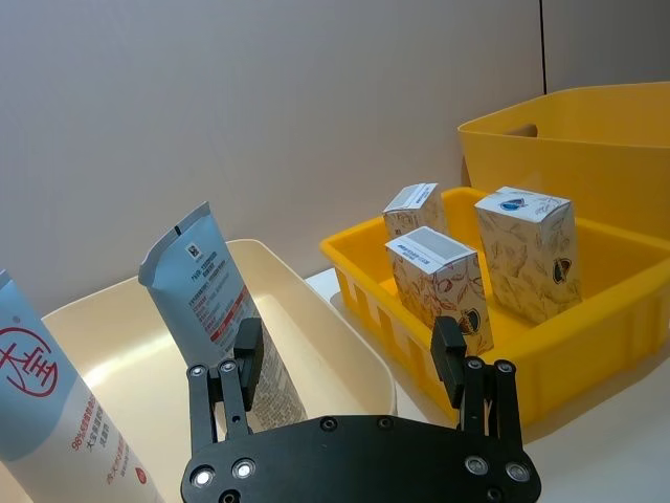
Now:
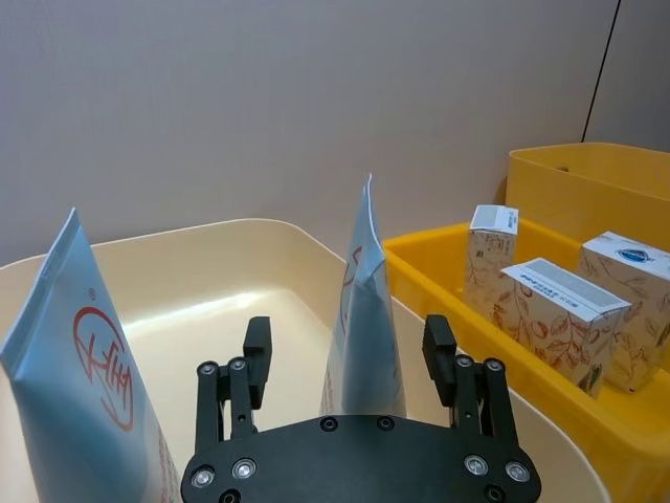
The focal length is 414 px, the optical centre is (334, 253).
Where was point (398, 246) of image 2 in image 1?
[339, 240]
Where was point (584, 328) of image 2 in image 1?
[430, 280]
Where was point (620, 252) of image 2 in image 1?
[502, 204]
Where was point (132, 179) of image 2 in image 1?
[122, 234]
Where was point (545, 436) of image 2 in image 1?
[382, 372]
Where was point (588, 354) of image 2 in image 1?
[450, 301]
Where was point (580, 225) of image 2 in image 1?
[524, 181]
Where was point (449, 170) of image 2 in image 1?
[402, 158]
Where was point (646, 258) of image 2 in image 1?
[521, 205]
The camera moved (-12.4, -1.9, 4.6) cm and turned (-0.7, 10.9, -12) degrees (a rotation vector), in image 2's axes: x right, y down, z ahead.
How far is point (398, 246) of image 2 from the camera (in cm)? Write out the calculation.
In image 1: (339, 240)
Lens distortion: small
Without the rotation = (339, 240) rotated by (0.7, -10.9, 12) degrees = (263, 228)
Disparity in x = 263 - 398 = -135 px
Pixels from centre = 263 - 334 = -71 px
Depth = (focal length × move right - pixels from centre × move ahead) / disparity = (414 × (-12.4) - (-71) × 4.6) / (-135) = (-5133.6 - (-326.6)) / (-135) = -4807 / (-135) = 35.6 cm
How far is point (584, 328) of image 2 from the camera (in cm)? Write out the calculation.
In image 1: (430, 280)
Lens distortion: small
Without the rotation = (430, 280) rotated by (0.7, -10.9, 12) degrees = (343, 285)
Disparity in x = 343 - 584 = -241 px
Pixels from centre = 343 - 334 = 9 px
Depth = (focal length × move right - pixels from centre × move ahead) / disparity = (414 × (-12.4) - 9 × 4.6) / (-241) = (-5133.6 - 41.4) / (-241) = -5175 / (-241) = 21.5 cm
